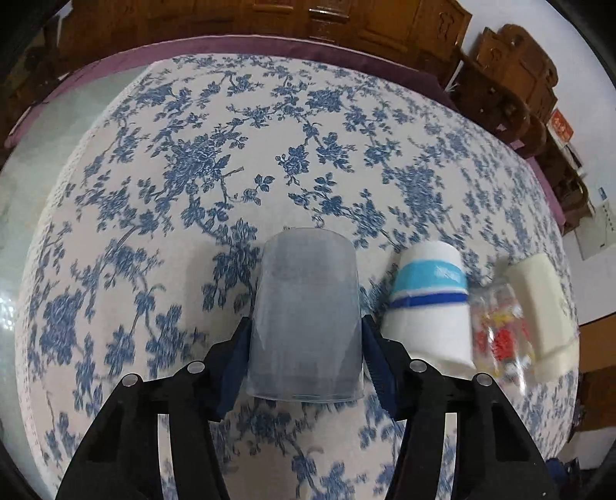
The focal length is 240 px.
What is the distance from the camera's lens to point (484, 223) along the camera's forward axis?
0.24m

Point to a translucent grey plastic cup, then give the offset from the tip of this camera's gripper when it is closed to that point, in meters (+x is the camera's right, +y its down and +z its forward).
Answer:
(305, 315), offset (0.000, -0.012, -0.033)

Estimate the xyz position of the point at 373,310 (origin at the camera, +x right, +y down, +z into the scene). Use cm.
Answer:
(5.0, 3.7, 17.3)

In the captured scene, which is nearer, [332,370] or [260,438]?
[332,370]

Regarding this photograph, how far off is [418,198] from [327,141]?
0.376 feet

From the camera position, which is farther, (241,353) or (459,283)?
(459,283)

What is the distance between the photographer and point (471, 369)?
103mm

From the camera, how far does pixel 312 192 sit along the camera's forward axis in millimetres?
200

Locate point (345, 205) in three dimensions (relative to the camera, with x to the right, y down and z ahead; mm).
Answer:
(33, -49, 201)

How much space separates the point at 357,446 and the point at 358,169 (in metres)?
0.25

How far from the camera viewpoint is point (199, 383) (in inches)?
2.65

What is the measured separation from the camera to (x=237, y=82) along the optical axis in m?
0.25

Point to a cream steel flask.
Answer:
(539,304)

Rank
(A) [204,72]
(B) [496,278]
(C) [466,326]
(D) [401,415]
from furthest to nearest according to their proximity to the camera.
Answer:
(A) [204,72]
(B) [496,278]
(C) [466,326]
(D) [401,415]

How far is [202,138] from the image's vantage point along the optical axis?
0.20 metres

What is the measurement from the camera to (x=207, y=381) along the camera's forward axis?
0.07 meters

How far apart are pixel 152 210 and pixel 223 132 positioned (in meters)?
0.11

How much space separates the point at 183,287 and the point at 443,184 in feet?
0.97

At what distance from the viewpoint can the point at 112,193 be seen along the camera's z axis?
0.526 ft
